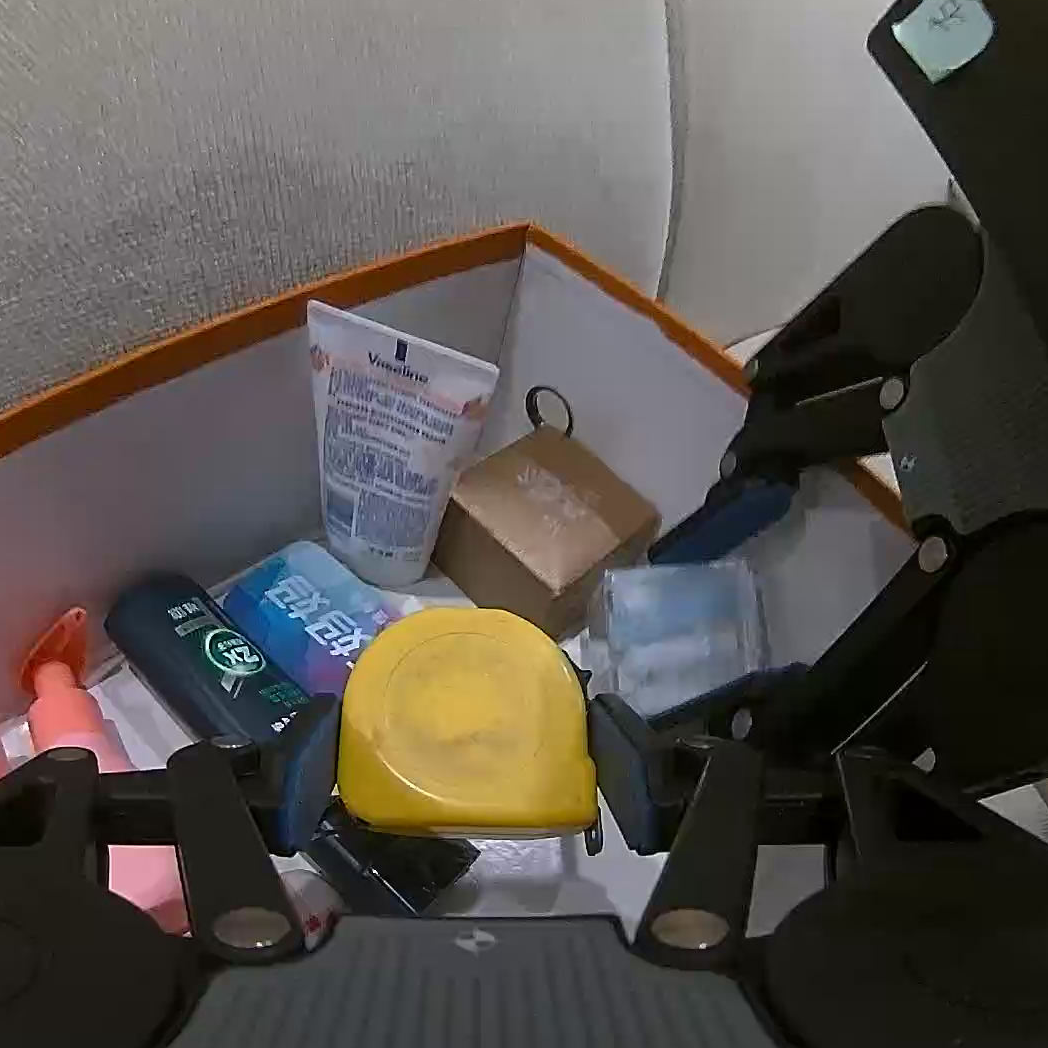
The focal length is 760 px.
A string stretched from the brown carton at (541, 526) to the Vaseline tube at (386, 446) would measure 5.8 centimetres.
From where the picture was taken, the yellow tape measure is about 12.9 centimetres away.
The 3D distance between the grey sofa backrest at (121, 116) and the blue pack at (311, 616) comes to 17.1 centimetres.
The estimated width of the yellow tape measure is 4.3 centimetres.
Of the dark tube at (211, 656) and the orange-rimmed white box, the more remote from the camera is the dark tube.
